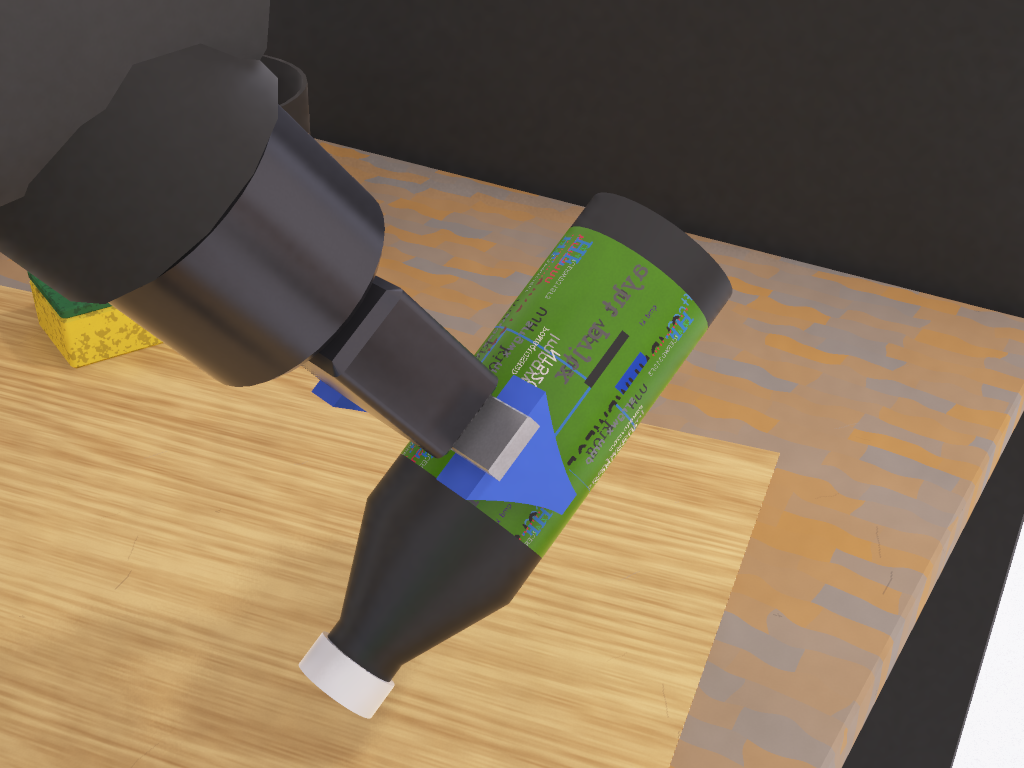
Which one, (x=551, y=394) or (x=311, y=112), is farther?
(x=311, y=112)

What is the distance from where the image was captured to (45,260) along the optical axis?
0.280 m

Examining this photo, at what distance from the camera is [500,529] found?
1.255 ft

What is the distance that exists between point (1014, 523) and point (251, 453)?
1.689 feet

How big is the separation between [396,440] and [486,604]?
0.234 meters

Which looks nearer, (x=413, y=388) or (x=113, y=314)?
(x=413, y=388)

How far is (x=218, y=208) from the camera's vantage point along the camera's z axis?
0.280 m

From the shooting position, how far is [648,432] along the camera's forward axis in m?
0.623

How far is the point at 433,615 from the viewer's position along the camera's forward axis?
386mm

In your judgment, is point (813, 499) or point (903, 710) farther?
point (903, 710)

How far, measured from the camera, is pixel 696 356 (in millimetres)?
691

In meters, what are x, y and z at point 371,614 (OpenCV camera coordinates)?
(-0.045, 0.074, 0.388)

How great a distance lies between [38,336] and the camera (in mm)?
704

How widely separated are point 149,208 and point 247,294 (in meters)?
0.036

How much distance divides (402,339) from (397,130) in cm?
65.8

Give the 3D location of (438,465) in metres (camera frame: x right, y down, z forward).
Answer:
(-0.024, 0.026, 0.386)

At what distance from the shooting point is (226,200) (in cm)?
28.1
